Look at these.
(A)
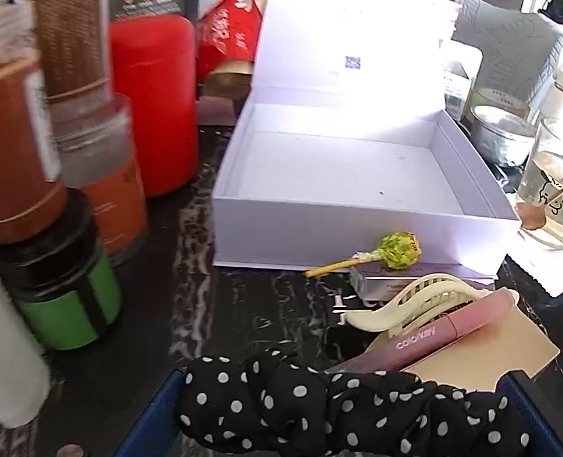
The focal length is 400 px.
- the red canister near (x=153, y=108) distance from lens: 29.4 cm
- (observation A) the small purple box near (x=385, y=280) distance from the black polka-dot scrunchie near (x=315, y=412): 15.5 cm
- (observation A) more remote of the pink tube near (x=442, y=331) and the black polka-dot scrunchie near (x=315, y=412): The pink tube
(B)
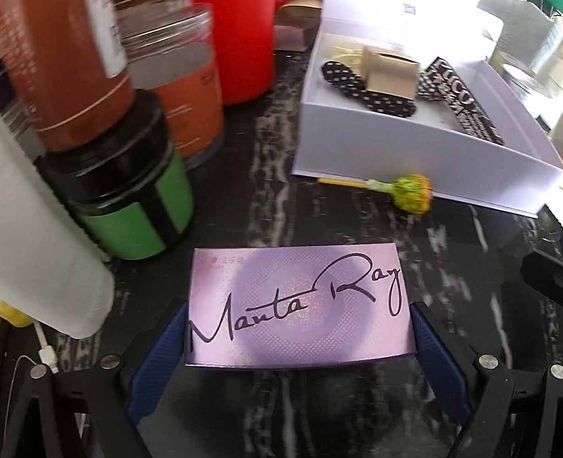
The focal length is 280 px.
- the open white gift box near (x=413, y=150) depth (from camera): 16.0 cm
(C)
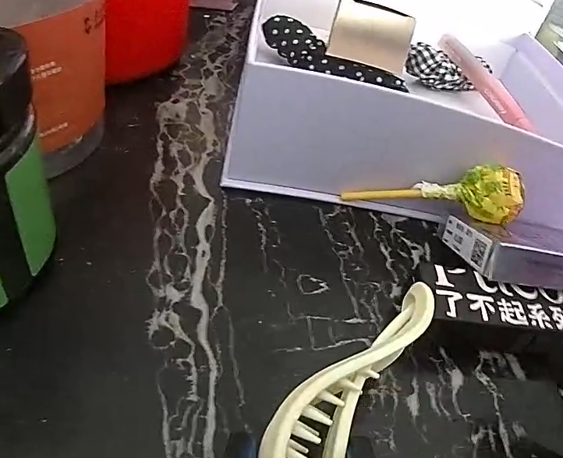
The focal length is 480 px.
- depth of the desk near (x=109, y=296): 15.4 cm
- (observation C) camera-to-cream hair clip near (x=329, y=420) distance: 11.1 cm
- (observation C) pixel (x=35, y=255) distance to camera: 14.4 cm
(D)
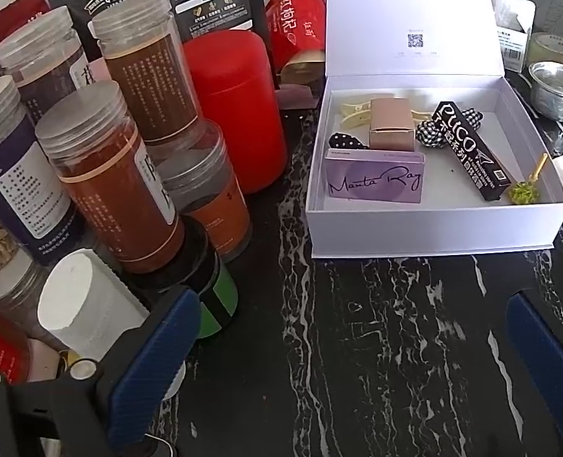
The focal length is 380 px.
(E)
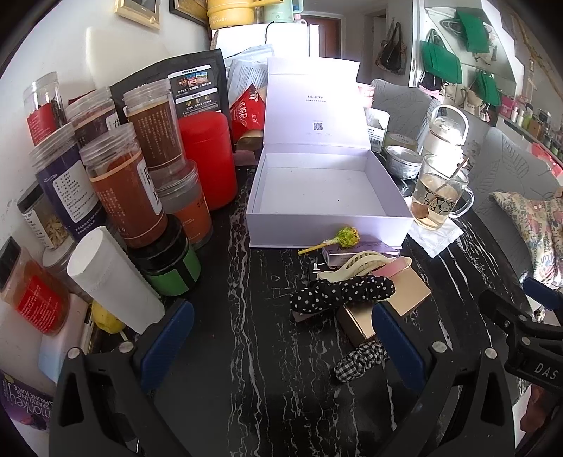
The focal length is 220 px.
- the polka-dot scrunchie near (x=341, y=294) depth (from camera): 18.4 cm
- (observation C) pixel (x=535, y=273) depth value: 16.6 cm
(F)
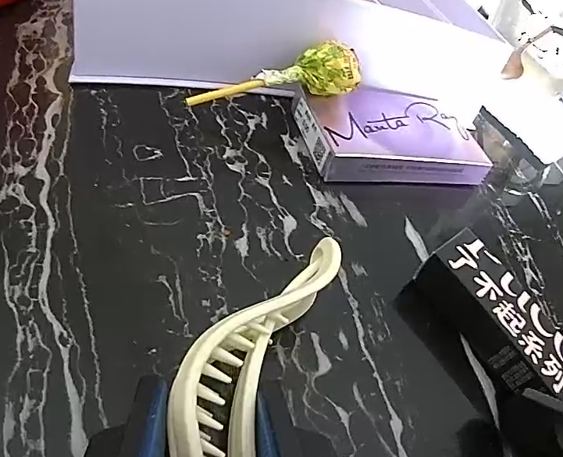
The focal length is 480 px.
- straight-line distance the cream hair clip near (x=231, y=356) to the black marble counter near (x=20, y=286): 7.1 cm
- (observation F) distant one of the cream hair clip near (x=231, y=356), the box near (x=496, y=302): The box
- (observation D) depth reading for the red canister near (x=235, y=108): 31.9 cm
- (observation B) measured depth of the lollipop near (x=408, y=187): 16.3 cm
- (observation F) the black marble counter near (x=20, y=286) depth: 13.1 cm
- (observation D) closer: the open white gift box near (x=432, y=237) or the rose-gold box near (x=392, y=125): The open white gift box
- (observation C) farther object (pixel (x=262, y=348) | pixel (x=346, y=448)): Pixel (x=262, y=348)
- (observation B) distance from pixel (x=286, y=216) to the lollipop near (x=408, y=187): 8.0 cm
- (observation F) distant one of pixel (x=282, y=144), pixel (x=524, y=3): Pixel (x=524, y=3)
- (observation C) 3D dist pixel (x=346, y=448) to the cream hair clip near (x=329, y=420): 0.9 cm
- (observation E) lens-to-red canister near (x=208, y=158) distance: 28.4 cm
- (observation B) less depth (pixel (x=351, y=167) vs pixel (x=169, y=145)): Pixel (x=169, y=145)
